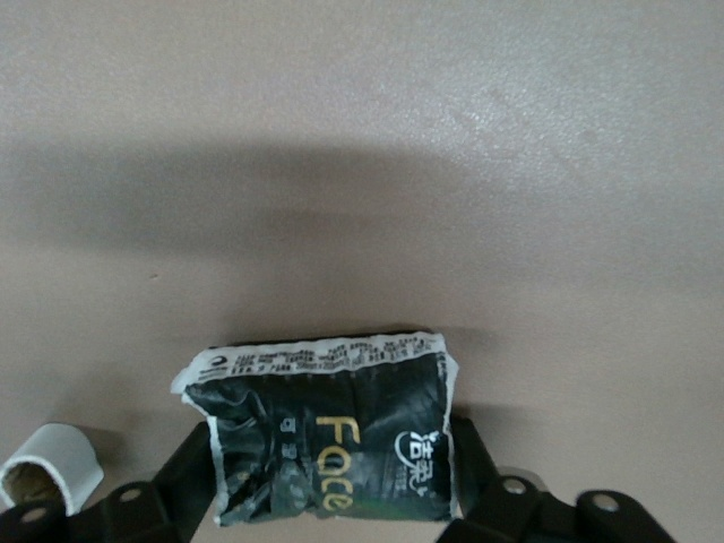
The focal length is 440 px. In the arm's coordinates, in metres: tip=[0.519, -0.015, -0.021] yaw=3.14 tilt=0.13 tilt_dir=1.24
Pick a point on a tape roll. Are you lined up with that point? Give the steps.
Tape roll: at (53, 466)
Where the gripper would land: (336, 432)
Gap right in the picture ≈ -0.090 m
Gap up in the picture ≈ 0.004 m
Picture right, in the arm's axes = (cos(yaw), sin(yaw)) = (cos(3.14), sin(3.14)) = (-1.000, 0.002)
Picture up, in the arm's axes = (-sin(yaw), cos(yaw)) = (-0.002, -1.000)
Move = gap right · picture right + gap up · picture up = -0.090 · (-1.000, 0.002) + 0.004 · (-0.002, -1.000) = (0.090, -0.004) m
New position = tip + move = (0.519, -0.015) + (0.090, -0.004) = (0.609, -0.019) m
Distance to move = √(0.090² + (-0.004)²) = 0.090 m
Lined up (within 0.02 m)? 0.090 ≥ 0.02, so no
